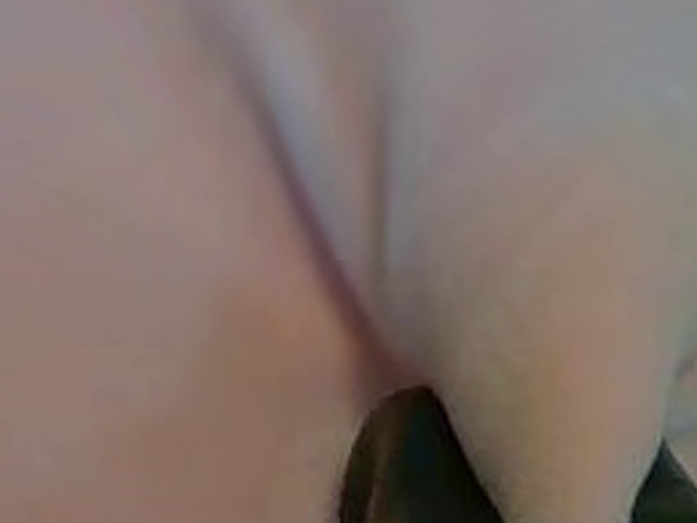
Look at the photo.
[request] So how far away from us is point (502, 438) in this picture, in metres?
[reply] about 0.072 m
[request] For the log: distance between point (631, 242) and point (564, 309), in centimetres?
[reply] about 0.9 cm
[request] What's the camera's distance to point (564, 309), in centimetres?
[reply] about 7.8 cm
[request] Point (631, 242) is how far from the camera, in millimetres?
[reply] about 83 mm
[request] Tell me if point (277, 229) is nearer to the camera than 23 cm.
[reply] yes
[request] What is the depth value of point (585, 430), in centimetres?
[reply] about 7.1 cm
